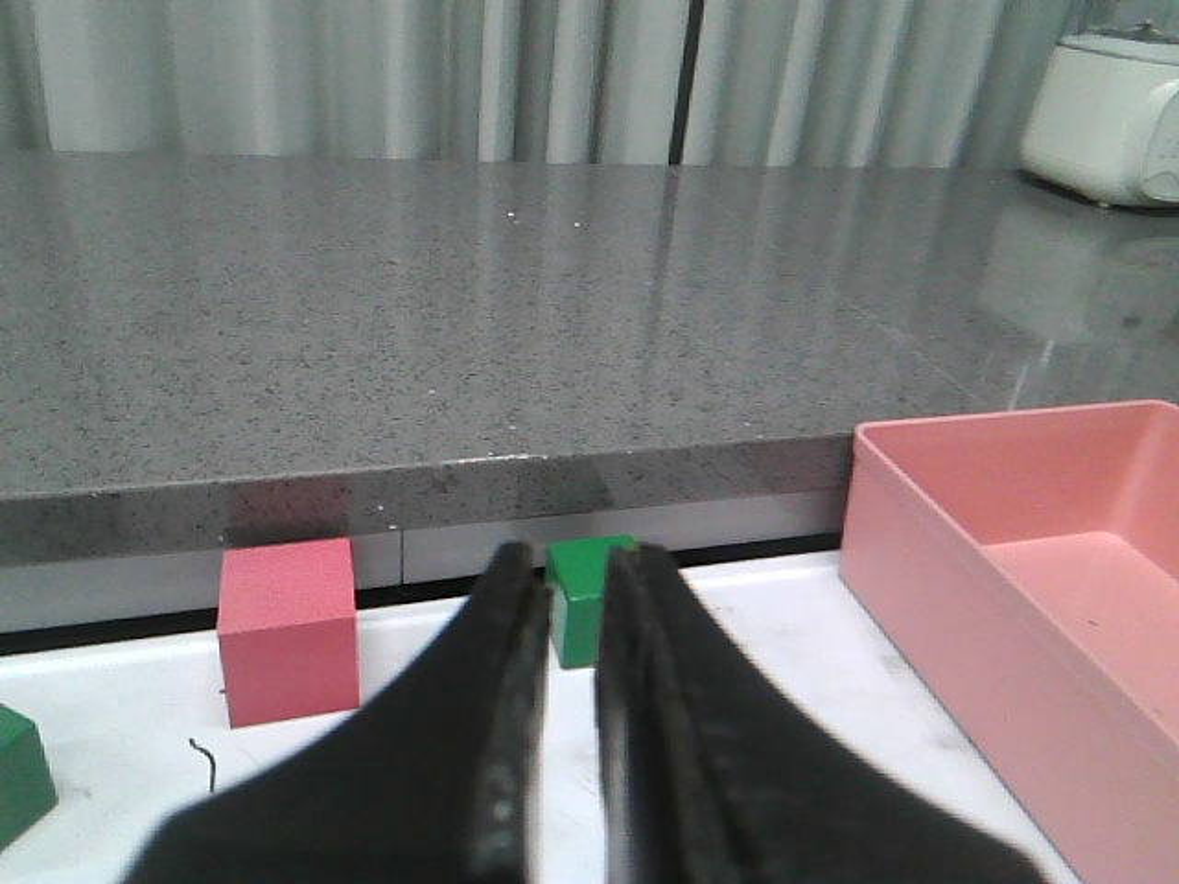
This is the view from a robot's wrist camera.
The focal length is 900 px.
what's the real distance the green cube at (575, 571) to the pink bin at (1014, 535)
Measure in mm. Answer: Looks like 309 millimeters.
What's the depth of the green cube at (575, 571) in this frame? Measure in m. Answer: I'd estimate 0.474 meters.
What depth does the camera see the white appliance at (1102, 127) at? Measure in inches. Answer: It's about 40.6 inches away.
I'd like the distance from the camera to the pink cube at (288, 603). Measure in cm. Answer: Its depth is about 41.9 centimeters.
